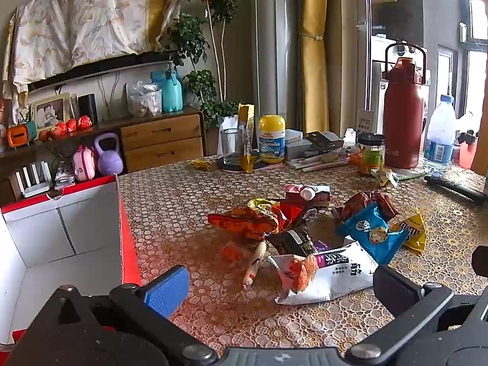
**Report the longest visible dimension of the yellow-capped bottle.**
about 4.4 inches

**Grasp planning: width of the yellow-capped bottle?**
about 2.4 inches

**Work out how far the blue snack bag at 366,226 is from the red box at 40,243.**
about 18.2 inches

